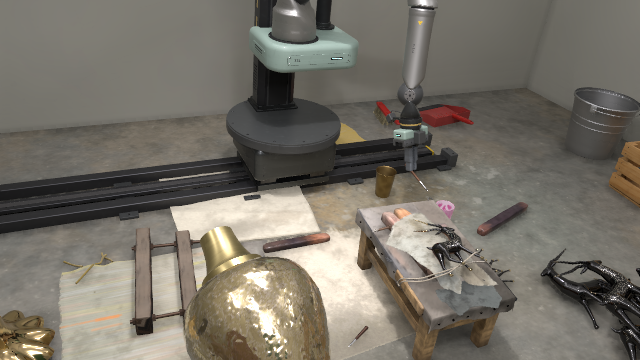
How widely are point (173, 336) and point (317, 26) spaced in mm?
1125

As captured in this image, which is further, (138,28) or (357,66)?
(357,66)

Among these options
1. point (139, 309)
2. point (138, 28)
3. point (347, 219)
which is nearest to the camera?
point (139, 309)

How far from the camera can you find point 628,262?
69.09 inches

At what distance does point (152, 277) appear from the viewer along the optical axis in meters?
1.488

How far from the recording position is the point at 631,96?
2.575 m

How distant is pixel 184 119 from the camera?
2.390m

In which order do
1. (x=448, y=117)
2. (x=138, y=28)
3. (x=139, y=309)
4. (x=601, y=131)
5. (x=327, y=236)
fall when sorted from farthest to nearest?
(x=448, y=117) → (x=601, y=131) → (x=138, y=28) → (x=327, y=236) → (x=139, y=309)

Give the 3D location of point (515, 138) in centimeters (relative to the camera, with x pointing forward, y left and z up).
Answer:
(253.3, -94.0, 19.9)

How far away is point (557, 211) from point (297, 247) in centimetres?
102.9

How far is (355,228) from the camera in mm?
1783

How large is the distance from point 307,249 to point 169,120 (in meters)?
1.067

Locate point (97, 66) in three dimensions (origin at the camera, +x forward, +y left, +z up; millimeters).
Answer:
(2148, 907, 463)

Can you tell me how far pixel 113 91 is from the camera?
2.224 metres

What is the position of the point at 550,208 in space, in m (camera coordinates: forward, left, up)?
(2.007, -0.878, -0.109)

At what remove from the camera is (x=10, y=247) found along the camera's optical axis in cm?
154.8

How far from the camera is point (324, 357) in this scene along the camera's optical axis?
1.076 m

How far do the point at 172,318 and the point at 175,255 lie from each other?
0.840 ft

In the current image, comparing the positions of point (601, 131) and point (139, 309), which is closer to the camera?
point (139, 309)

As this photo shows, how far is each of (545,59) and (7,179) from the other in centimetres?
275.0

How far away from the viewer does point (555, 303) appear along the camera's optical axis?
1549 mm

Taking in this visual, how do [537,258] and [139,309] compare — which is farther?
[537,258]

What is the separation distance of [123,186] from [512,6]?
2.210 metres
